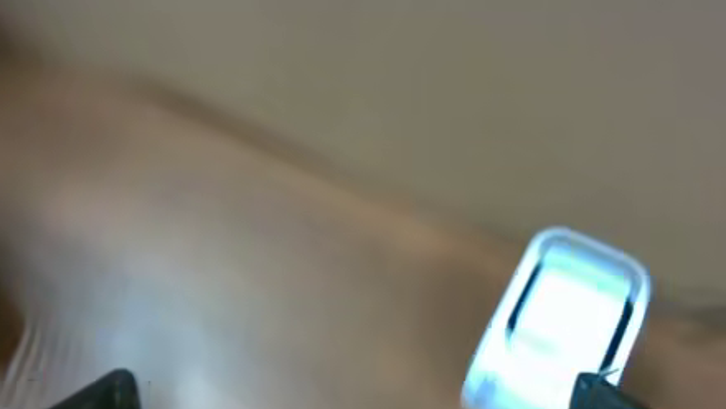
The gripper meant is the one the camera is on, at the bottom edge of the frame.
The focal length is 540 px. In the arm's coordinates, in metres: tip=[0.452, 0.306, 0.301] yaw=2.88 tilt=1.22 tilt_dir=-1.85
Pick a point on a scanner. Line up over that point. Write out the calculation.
Scanner: pixel (556, 338)
Spot straight below the gripper: below the picture
Gap right in the picture ≈ 0.154 m
Gap up in the picture ≈ 0.156 m
Picture right, in the arm's axes = (cos(yaw), sin(yaw)) = (cos(2.88), sin(2.88)) = (-0.966, 0.259)
Picture up, in the arm's axes = (-sin(yaw), cos(yaw)) = (-0.259, -0.966)
Move = gap right * picture right + gap up * picture up = 0.154 * (-0.966, 0.259) + 0.156 * (-0.259, -0.966) = (-0.189, -0.111) m
Target = tip + move = (0.452, 0.306) + (-0.189, -0.111) = (0.263, 0.195) m
Distance to move = sqrt((-0.189)^2 + (-0.111)^2) = 0.219 m
Lined up to begin with (within 0.02 m)? 0.219 >= 0.02, so no
